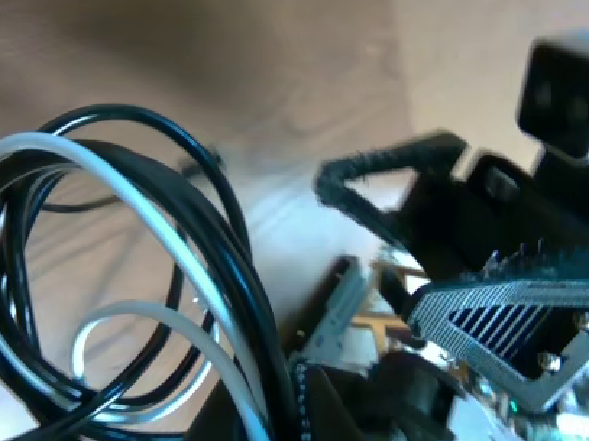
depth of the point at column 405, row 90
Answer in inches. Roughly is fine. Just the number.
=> 33
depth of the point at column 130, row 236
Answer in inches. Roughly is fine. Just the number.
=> 13
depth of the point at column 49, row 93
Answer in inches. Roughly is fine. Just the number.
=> 11
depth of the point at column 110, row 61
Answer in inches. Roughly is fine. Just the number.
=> 12
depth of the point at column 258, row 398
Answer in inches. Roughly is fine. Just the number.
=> 3
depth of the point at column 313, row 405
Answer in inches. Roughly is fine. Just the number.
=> 3
